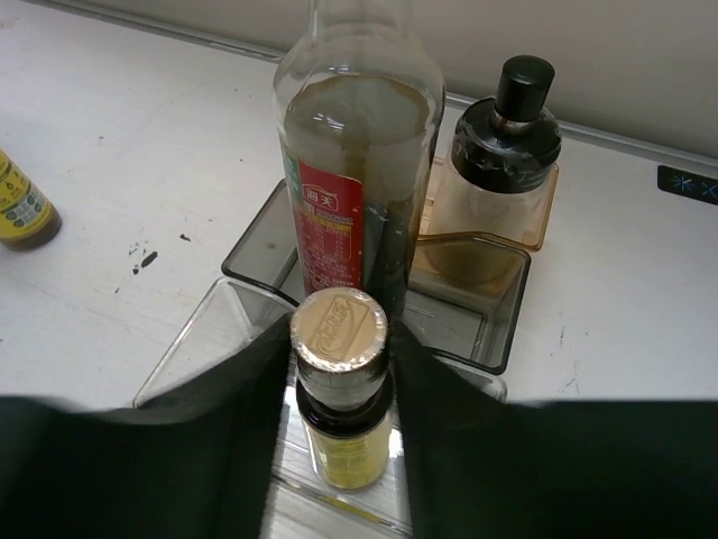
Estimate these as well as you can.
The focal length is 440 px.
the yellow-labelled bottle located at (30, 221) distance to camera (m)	0.312
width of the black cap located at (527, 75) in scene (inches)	0.9
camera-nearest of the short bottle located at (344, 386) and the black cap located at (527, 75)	short bottle
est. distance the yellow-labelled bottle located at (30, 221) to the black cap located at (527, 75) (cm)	33.8
